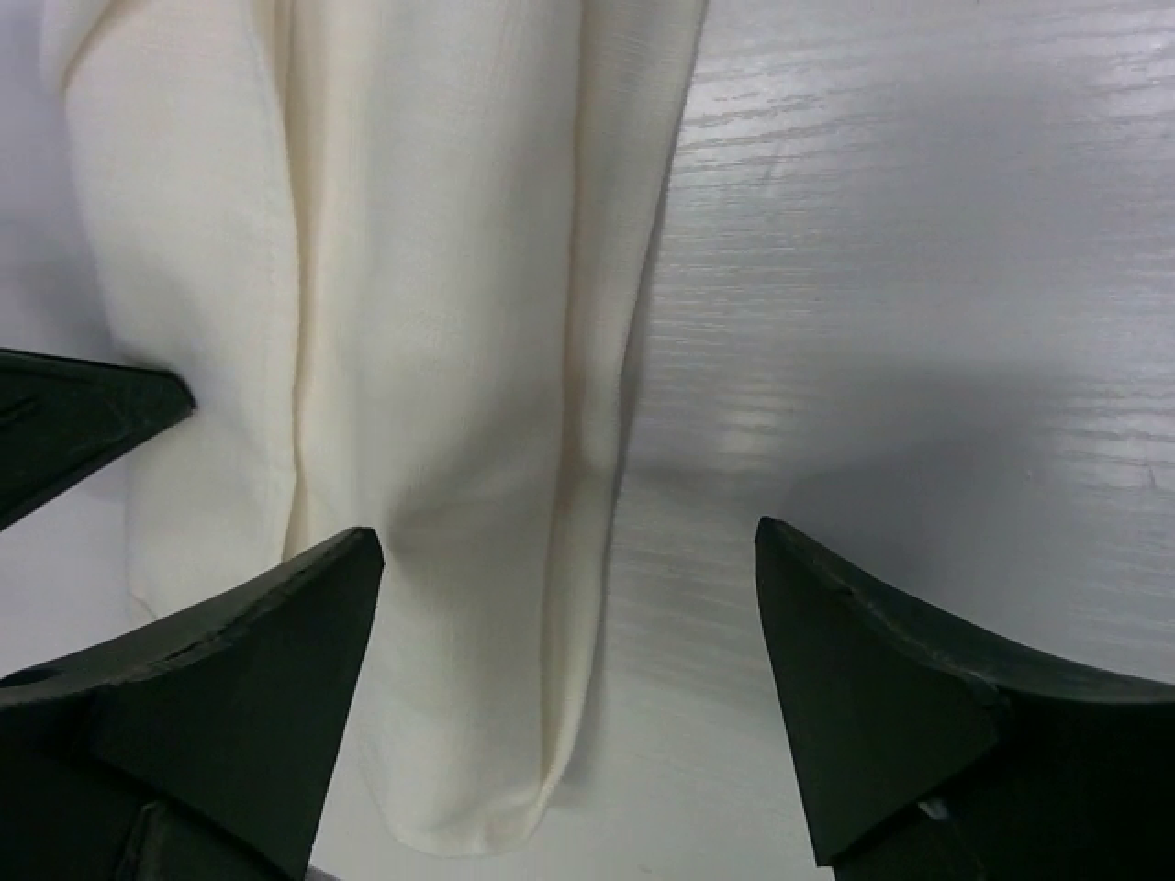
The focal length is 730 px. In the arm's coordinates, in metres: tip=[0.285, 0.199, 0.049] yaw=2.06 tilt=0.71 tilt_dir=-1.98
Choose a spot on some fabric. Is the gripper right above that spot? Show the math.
Fabric: at (369, 215)
Going straight down, the gripper lands at: (613, 501)
Offset right in the picture ~ -0.054 m
Offset up in the picture ~ 0.063 m
Picture right, in the arm's axes = (cos(yaw), sin(yaw)) = (cos(2.06), sin(2.06)) = (-0.470, 0.883)
Picture up, in the arm's axes = (-sin(yaw), cos(yaw)) = (-0.883, -0.470)
Move = offset right * picture right + offset up * picture up = -0.054 * (-0.470, 0.883) + 0.063 * (-0.883, -0.470) = (-0.030, -0.077) m
Goal = tip + move = (0.285, 0.199) + (-0.030, -0.077) = (0.255, 0.122) m
Length of the move = sqrt((-0.030)**2 + (-0.077)**2) = 0.083 m
Lined up (within 0.02 m)? 0.083 >= 0.02, so no
